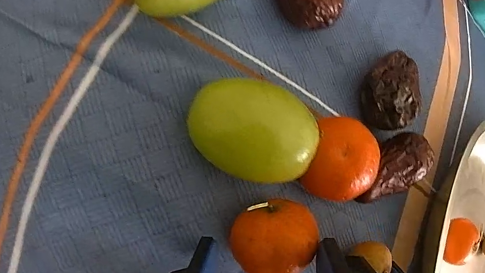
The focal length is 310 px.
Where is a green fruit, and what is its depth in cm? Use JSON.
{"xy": [249, 127], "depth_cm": 10.5}
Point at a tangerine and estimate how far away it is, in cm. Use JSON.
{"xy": [273, 239], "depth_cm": 11.0}
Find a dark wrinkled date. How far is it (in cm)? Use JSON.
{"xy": [406, 154], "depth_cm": 14.8}
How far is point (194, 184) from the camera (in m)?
0.124
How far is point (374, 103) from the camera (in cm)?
15.0
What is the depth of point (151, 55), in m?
0.117
